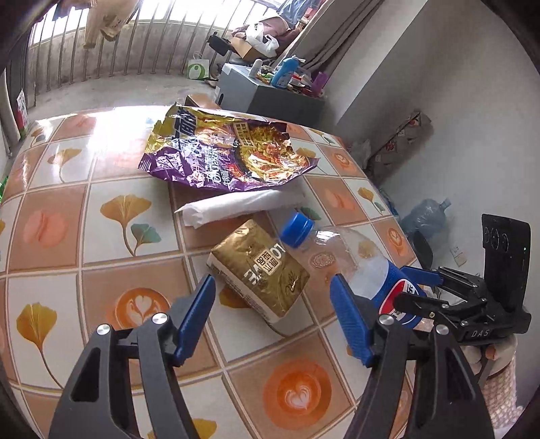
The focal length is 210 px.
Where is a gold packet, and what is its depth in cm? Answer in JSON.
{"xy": [263, 270], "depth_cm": 15.3}
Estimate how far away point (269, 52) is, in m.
1.035
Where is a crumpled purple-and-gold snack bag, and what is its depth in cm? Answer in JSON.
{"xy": [229, 152], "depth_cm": 25.9}
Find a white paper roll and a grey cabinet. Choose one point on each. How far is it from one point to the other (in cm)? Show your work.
White paper roll: at (236, 206), depth ≈ 17.6 cm
Grey cabinet: at (270, 94), depth ≈ 84.4 cm
Offset across the image ≈ 61.4 cm
Depth offset = 84.4 - 17.6 = 66.8 cm
Straight-line distance = sqrt(offset across the image^2 + depth offset^2) = sqrt(61.4^2 + 66.8^2) = 90.7 cm
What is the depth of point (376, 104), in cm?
112.2
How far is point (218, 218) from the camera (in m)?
0.168
